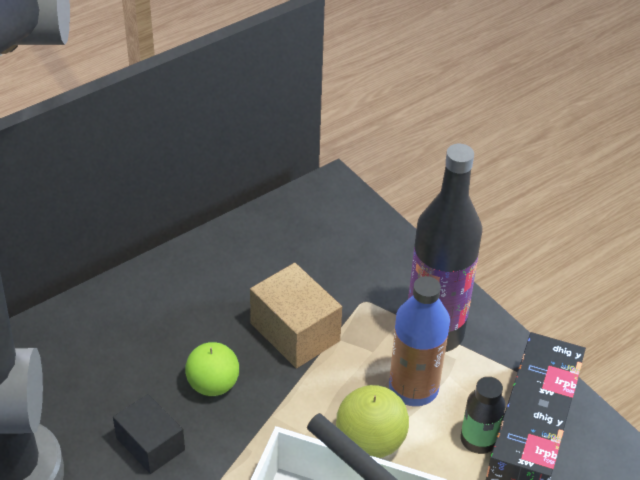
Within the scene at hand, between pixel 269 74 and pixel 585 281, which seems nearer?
pixel 269 74

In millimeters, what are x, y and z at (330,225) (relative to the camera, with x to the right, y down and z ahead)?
(14, -20, 1674)

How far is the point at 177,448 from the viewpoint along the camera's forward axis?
4.589 feet

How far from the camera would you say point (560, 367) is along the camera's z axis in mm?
1428

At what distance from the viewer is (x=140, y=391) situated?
4.825 ft

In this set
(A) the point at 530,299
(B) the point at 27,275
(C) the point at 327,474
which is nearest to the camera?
(C) the point at 327,474

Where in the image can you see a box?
(295, 315)

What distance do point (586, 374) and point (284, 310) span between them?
1227mm

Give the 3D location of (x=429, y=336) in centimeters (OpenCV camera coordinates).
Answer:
(12.3, 10.8, 137.3)

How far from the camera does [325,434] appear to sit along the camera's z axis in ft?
4.124

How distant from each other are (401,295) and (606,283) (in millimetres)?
1241

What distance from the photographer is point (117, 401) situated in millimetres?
1460

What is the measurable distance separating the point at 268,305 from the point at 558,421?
1.211ft

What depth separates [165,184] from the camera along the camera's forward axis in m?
1.666

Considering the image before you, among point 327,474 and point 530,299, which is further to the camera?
point 530,299

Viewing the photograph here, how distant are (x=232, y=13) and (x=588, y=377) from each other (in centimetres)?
147.9

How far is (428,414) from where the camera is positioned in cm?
145.8

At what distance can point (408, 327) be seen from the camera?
4.514 feet
